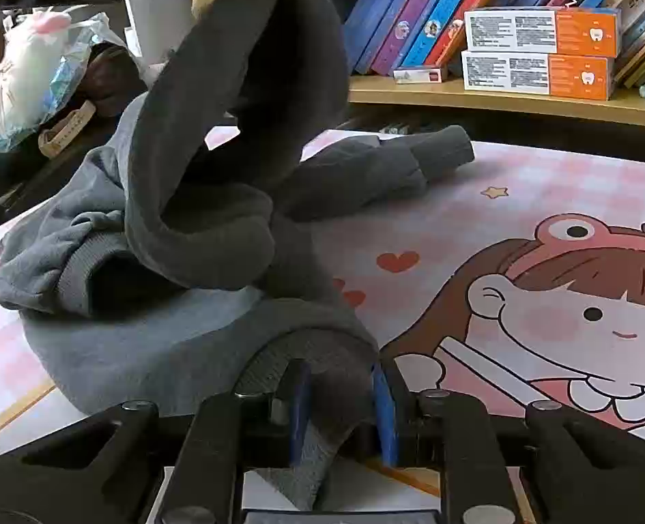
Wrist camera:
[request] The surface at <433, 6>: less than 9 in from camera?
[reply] Nope.
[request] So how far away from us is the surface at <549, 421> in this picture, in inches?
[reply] 3.1 in.
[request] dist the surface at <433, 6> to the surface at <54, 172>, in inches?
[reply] 20.0 in.
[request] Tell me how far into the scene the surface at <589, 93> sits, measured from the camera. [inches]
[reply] 15.6 in.
